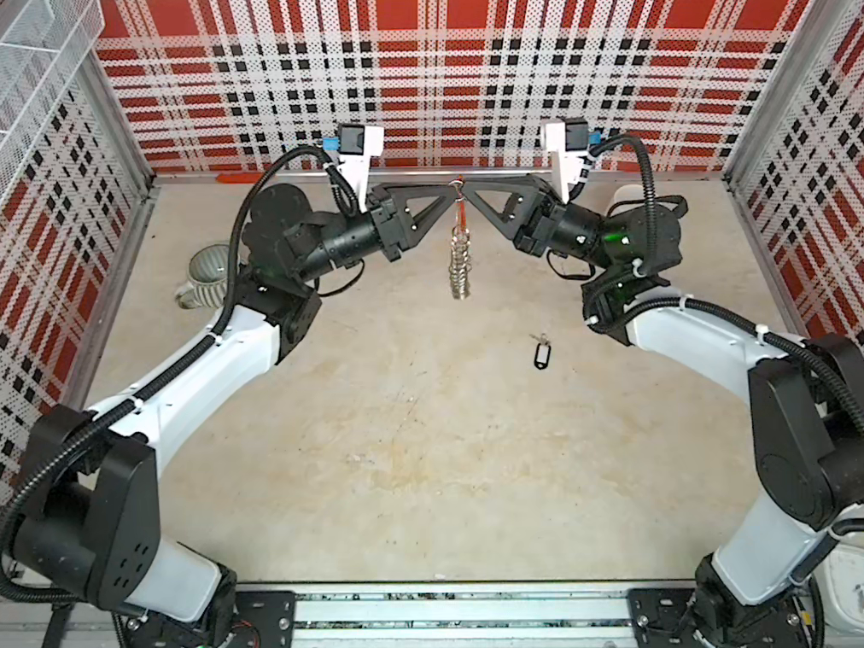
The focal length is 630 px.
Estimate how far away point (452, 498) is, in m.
0.85
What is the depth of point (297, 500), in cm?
85.0
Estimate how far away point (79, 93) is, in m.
1.08
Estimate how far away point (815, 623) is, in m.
0.71
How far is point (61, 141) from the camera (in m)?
1.02
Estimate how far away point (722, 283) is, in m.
1.07
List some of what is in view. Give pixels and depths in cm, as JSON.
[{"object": "aluminium base rail", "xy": [863, 623], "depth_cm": 72.0}]
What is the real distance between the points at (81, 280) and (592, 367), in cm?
86.6
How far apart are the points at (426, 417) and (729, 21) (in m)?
0.81
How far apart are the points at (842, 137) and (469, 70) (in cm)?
60.6
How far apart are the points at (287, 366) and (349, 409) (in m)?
0.13
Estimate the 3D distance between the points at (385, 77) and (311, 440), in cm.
63.7
